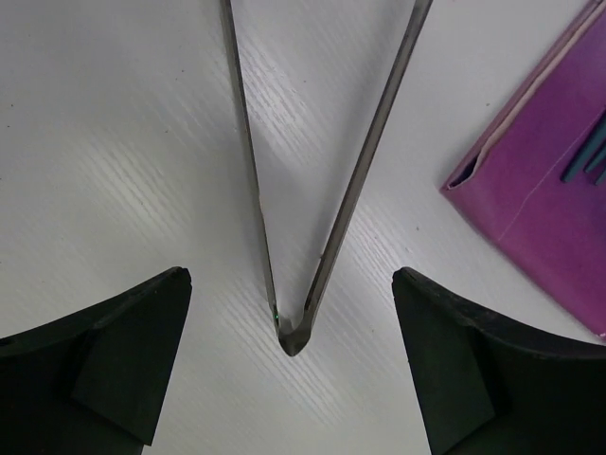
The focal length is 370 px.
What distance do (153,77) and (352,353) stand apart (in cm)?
20.6

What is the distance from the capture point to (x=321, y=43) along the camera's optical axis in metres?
0.20

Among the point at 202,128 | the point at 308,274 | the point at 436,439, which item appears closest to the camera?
the point at 436,439

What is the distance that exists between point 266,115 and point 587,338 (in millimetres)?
289

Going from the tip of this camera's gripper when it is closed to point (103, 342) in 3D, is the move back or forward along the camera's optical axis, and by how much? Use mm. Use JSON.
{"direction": "back", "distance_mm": 62}

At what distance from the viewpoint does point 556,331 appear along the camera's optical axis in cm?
27.6

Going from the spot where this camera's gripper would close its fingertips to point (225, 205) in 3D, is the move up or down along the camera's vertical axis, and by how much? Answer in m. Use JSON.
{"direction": "up", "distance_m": 0.032}

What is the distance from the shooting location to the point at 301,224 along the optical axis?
0.22 metres

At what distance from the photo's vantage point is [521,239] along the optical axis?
0.785ft

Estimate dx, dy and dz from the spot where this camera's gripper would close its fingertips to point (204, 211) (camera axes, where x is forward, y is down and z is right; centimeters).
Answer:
(6.4, -2.8, -5.2)

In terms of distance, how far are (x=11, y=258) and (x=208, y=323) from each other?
0.374 ft

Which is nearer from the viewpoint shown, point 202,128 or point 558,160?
point 202,128

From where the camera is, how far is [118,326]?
94 mm

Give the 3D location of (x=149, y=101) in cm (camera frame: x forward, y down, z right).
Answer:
(19.5, -6.9, -8.3)

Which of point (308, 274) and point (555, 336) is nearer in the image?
point (555, 336)

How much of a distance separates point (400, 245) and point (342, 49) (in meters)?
0.12

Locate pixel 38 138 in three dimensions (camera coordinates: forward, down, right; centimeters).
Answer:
(19.1, -4.9, -13.9)

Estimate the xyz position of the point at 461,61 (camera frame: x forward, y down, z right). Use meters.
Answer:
(0.216, -0.101, 0.092)

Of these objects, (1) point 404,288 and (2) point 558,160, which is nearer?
(1) point 404,288

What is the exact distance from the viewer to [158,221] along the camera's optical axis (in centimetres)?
21.0

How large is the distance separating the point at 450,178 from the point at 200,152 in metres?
0.15

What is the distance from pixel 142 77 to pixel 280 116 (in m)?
0.07

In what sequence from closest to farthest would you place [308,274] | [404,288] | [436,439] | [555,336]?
[555,336]
[436,439]
[404,288]
[308,274]

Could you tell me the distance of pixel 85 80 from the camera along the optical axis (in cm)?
18.8

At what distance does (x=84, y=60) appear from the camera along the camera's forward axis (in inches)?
7.31

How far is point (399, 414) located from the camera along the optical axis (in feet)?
0.89

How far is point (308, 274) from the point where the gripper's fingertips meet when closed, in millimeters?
84
